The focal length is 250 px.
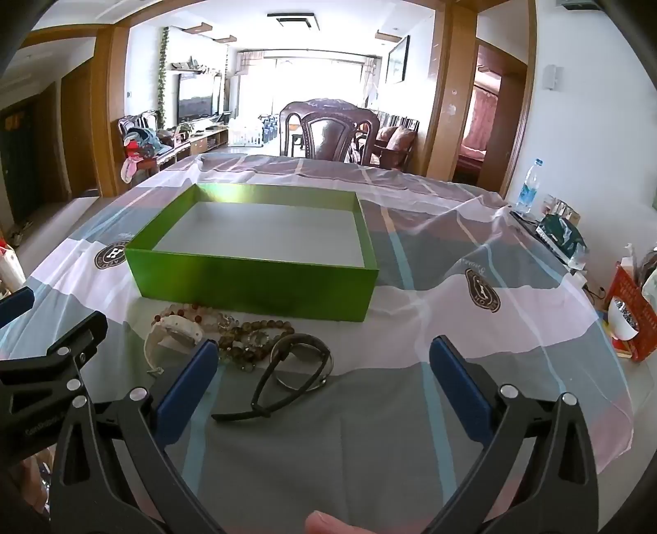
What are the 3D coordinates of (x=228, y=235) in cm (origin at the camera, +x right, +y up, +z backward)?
(-15.4, 4.9, -38.2)

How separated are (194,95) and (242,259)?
500.2 cm

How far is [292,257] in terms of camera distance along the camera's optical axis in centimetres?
35.3

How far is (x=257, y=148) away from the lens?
167.91 inches

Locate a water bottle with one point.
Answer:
[528,187]

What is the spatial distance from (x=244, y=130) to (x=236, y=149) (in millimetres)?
523

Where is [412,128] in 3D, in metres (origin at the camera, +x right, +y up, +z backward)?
(0.977, 1.545, -2.414)

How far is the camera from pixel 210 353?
9.4cm

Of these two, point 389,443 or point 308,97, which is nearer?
point 389,443

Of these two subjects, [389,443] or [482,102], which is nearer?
[389,443]

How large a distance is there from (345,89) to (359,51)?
39.39 inches

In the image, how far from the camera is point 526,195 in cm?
73.5

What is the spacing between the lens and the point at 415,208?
569 millimetres

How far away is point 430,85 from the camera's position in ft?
5.97

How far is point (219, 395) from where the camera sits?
7.36 inches

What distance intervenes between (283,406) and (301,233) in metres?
0.28

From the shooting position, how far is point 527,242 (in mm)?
501

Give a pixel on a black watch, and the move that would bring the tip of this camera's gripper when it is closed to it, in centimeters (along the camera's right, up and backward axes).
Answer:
(291, 370), offset (-3.2, -5.9, -9.0)

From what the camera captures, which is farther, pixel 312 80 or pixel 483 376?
pixel 312 80

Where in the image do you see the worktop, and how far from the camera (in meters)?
(369,431), 0.175 meters

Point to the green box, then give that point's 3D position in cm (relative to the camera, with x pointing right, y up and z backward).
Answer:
(254, 284), at (-6.8, -1.7, -24.0)
